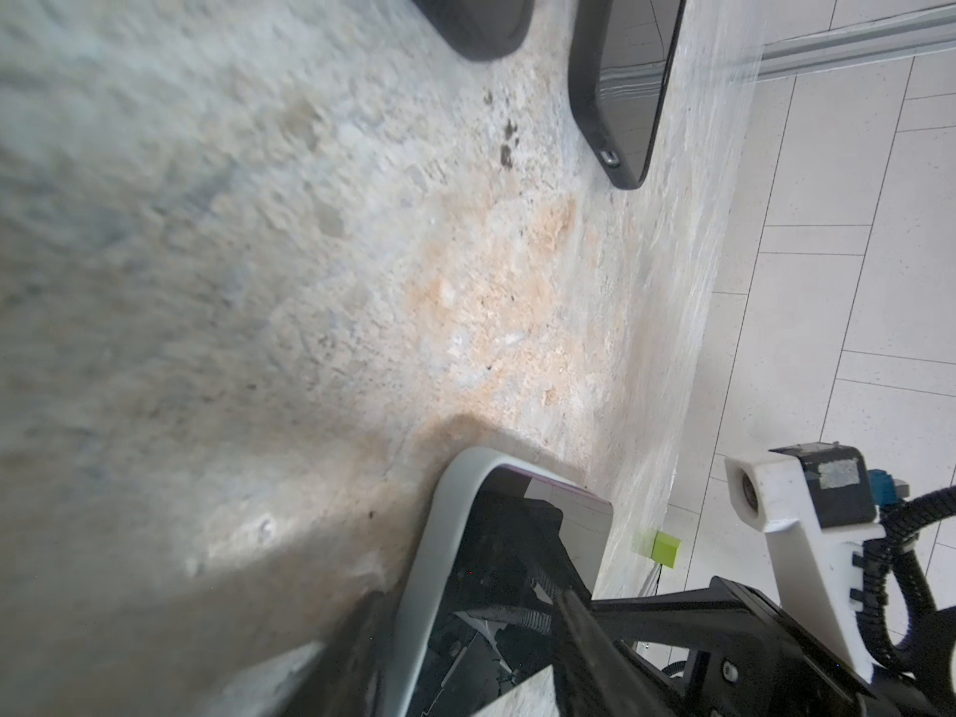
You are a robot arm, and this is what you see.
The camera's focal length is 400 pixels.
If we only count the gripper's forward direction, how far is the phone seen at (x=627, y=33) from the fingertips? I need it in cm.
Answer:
10.8 cm in the pointing direction.
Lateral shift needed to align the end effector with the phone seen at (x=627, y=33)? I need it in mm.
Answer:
54 mm to the right, approximately.
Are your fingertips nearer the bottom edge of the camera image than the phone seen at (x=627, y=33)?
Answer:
Yes.
